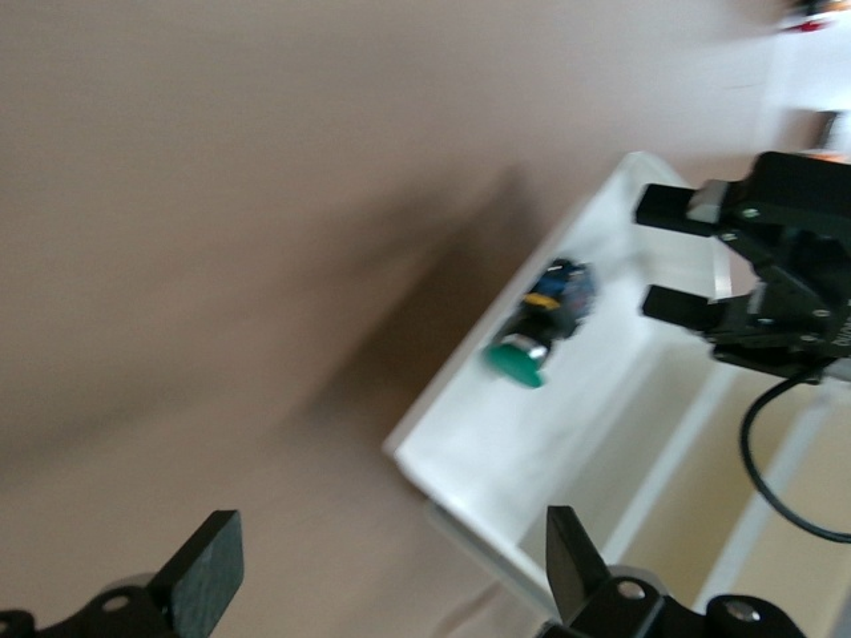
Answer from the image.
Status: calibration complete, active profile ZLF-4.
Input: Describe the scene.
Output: A white open container sits on a brownish surface with a small dark object with a green end inside it. Black gripper fingers show along the bottom edge, and another black gripper with a cable reaches in from the right. A few blurry items are visible at the top right.
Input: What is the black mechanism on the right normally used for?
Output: Gripping and moving objects
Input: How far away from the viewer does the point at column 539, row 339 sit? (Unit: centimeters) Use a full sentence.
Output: The z-distance from the camera to the point at column 539, row 339 is 34.1 centimetres.
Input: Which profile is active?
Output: The active profile is ZLF-4.
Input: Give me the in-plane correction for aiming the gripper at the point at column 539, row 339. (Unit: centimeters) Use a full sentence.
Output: Aiming the tool tip at the point at column 539, row 339 without moving forward requires 8.2 centimetres right and 3.7 centimetres up.
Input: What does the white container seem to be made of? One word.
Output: Plastic
